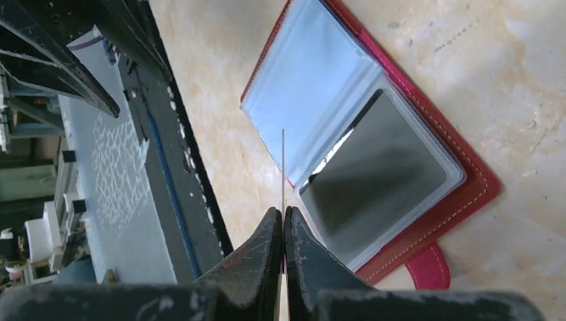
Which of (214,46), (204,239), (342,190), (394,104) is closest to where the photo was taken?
(394,104)

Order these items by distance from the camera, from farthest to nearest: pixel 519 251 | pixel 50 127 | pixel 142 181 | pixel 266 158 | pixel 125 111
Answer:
pixel 50 127 > pixel 125 111 > pixel 142 181 > pixel 266 158 > pixel 519 251

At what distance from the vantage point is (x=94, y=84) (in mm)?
193

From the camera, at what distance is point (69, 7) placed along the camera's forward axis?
22.4cm

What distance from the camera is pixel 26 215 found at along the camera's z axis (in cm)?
509.5

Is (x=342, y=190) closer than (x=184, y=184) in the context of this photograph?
Yes

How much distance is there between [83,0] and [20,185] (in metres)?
5.93

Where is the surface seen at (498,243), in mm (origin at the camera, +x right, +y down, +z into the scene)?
(87, 33, 144)

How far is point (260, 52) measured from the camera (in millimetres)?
259

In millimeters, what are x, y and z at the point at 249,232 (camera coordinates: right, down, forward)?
(-26, 57, 294)

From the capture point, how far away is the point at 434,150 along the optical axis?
15.0 centimetres

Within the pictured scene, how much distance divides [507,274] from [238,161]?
0.20 meters

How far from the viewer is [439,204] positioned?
15.6 centimetres

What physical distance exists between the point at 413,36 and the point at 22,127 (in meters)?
4.07

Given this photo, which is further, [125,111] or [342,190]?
[125,111]

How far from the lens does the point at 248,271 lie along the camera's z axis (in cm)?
8.3

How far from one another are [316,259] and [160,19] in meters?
0.38

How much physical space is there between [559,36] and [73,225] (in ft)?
2.98

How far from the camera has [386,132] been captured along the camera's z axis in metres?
0.17

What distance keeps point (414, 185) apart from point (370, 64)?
6.2cm

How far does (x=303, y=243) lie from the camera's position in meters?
0.10

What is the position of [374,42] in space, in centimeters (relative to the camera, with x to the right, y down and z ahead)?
(4.5, -5.8, 18.0)
